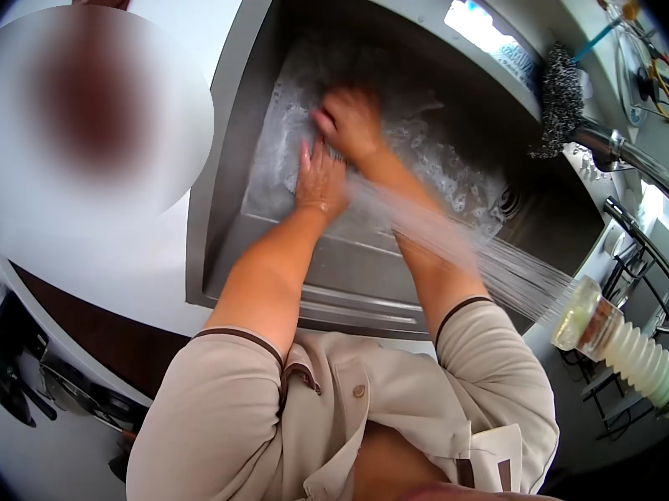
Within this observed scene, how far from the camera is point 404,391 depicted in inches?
7.48

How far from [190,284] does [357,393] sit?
0.235 metres

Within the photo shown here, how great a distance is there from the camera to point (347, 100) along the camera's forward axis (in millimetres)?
333

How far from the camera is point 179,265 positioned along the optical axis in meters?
0.267

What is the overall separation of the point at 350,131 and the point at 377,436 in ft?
1.225

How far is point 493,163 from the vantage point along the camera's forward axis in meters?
0.469

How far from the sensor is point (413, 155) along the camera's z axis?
44.1cm

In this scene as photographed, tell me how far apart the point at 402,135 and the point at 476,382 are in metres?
0.395

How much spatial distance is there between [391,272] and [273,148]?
0.333 meters

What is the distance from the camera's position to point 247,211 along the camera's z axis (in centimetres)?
46.9

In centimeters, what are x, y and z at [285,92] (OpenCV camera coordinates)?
(-7.5, -24.9, 34.5)

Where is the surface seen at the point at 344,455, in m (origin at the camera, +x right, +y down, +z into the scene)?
(0.008, 0.134, 0.129)

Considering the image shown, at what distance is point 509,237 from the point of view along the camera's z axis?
0.598 m

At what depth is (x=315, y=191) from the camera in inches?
16.97

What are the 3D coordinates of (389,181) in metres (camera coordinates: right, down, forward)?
(0.081, -0.101, 0.364)

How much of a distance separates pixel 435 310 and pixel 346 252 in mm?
251

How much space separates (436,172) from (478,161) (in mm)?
108

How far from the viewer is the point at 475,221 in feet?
1.845
